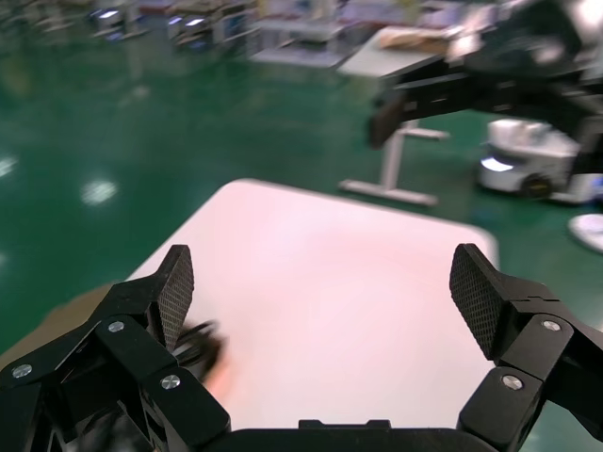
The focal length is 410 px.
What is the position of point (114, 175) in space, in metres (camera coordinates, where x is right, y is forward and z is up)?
(-1.062, 2.314, 0.286)

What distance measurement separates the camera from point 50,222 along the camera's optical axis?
194.8 centimetres

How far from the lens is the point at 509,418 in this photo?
75mm

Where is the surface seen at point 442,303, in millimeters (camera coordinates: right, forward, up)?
(226, 657, -125)

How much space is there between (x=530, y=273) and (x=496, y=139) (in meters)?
0.72

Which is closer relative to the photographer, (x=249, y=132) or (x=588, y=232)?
(x=588, y=232)

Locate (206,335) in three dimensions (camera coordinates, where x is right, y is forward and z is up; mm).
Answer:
(-130, 559, -151)

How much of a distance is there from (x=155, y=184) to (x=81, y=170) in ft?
1.58

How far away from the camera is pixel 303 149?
2.64 m

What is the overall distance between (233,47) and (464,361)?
4468 millimetres

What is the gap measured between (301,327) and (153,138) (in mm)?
2431

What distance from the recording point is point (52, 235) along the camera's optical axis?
187.3 cm

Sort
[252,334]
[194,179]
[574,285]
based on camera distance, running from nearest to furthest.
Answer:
[252,334] → [574,285] → [194,179]

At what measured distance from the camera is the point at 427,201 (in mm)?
2048

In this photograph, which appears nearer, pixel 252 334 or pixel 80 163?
pixel 252 334

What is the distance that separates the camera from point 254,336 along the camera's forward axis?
0.59m

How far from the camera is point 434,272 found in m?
0.72

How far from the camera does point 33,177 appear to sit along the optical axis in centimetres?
226.6

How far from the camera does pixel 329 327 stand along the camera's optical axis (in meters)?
0.61

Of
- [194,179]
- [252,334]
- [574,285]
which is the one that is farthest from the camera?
[194,179]

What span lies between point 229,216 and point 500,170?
5.562 ft

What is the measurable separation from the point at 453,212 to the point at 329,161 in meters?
0.84
